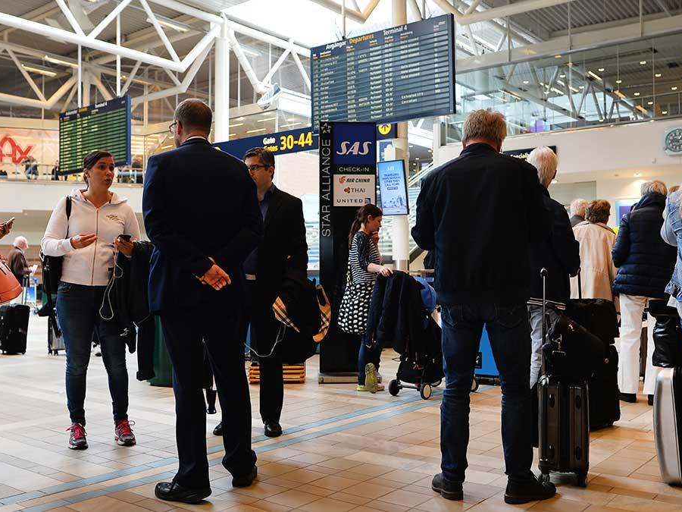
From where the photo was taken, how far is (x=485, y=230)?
124 inches

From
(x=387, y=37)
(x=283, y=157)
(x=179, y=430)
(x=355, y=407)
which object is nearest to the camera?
(x=179, y=430)

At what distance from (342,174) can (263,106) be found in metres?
14.9

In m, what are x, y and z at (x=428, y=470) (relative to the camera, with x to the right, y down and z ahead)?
(0.44, 1.08, 3.78)

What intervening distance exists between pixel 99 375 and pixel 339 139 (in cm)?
338

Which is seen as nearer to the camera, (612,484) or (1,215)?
(612,484)

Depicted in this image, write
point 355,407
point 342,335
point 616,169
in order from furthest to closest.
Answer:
point 616,169 > point 342,335 > point 355,407

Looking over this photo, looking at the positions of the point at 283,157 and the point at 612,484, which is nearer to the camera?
the point at 612,484

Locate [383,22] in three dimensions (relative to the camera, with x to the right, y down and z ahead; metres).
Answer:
(1.02, -5.66, 18.14)

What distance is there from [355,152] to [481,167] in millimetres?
4204

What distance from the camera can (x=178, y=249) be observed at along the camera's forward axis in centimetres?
313

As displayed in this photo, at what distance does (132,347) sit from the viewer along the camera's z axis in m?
4.48

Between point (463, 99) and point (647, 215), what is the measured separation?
46.3 ft

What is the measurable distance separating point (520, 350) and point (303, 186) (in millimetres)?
20461

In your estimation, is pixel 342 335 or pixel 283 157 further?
pixel 283 157

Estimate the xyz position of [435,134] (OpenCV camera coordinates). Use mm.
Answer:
(2453, -3151, 19448)

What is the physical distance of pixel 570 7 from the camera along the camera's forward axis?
687 inches

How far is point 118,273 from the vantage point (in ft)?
13.9

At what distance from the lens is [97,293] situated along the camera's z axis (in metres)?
4.22

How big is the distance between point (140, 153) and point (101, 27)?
545 inches

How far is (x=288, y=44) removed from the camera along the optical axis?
2099 cm

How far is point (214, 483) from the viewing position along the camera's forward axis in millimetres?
3542

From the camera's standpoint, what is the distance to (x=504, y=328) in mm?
3167
